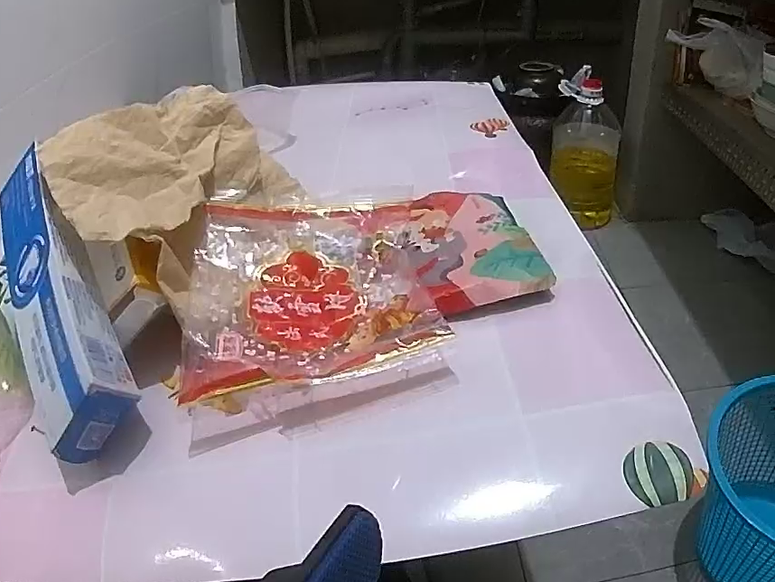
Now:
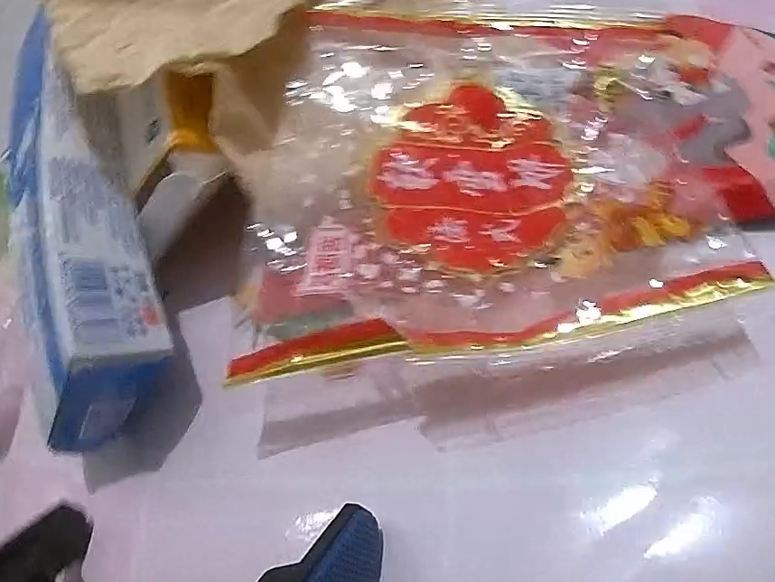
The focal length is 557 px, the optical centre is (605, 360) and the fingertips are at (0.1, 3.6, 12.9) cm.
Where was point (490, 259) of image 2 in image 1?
[313, 346]
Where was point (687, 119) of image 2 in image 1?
[426, 261]
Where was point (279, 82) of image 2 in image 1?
[191, 248]
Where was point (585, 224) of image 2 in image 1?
[362, 323]
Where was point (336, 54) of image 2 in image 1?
[222, 233]
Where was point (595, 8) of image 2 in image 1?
[377, 195]
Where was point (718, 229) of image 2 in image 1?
[426, 314]
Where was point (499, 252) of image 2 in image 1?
[318, 342]
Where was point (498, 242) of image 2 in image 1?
[317, 338]
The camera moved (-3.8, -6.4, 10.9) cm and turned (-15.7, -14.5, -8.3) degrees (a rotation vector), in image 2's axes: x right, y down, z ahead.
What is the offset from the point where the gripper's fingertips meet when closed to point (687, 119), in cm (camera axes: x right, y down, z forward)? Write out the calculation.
Same point in image 1: (426, 261)
Lens distortion: too large to triangulate
Depth ≈ 17.1 cm
Right of the camera ≈ 2.7 cm
Down from the camera ≈ -8.0 cm
From the fingertips = (right, down, depth) − fingertips = (2.7, -8.0, 17.1) − (0.1, 3.6, 12.9) = (2.6, -11.6, 4.2) cm
Between the fingers? no
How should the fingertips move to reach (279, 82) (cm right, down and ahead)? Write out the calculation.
Same point in image 1: (191, 248)
Lens distortion: too large to triangulate
Depth ≈ 13.8 cm
Right of the camera ≈ -10.3 cm
Down from the camera ≈ -8.8 cm
From the fingertips = (right, down, depth) − fingertips = (-10.3, -8.8, 13.8) − (0.1, 3.6, 12.9) = (-10.4, -12.4, 0.9) cm
Between the fingers? no
